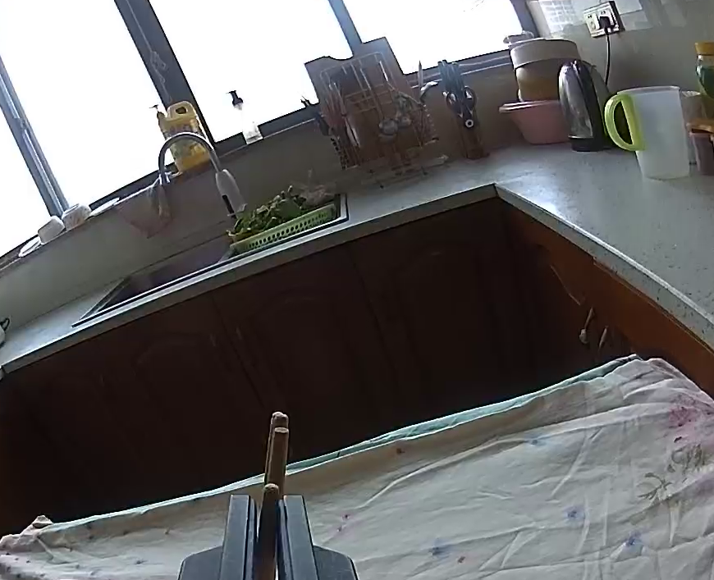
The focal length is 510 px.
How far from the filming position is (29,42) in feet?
5.17

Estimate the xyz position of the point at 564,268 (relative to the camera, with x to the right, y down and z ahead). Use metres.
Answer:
(0.359, -0.048, 0.823)

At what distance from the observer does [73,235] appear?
166.3cm

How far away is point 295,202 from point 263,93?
638 mm

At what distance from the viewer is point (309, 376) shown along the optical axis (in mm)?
1252

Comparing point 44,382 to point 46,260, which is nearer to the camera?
point 44,382

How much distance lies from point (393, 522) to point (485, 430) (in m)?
0.12

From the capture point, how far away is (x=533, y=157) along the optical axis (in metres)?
1.23

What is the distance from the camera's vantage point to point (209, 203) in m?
1.61

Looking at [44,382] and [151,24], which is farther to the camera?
[151,24]

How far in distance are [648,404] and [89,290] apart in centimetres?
181.9

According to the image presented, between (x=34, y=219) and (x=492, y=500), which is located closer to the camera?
(x=492, y=500)

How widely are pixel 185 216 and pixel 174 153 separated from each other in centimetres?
22.0

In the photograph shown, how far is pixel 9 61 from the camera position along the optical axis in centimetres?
159.1

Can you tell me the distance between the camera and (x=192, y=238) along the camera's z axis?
1.65 metres

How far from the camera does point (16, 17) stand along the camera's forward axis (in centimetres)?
153.3

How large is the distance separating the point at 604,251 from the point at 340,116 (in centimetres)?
97.8

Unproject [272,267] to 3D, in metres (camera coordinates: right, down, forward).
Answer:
(-0.191, -0.052, 1.150)

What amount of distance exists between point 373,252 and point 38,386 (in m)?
1.01

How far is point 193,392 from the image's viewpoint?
125.5 cm

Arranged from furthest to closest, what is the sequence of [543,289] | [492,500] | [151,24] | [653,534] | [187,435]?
1. [151,24]
2. [187,435]
3. [543,289]
4. [492,500]
5. [653,534]

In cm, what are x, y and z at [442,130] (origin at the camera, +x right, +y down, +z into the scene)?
(26.5, -47.6, 143.8)

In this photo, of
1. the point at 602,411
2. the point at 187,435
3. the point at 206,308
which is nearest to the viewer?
the point at 602,411
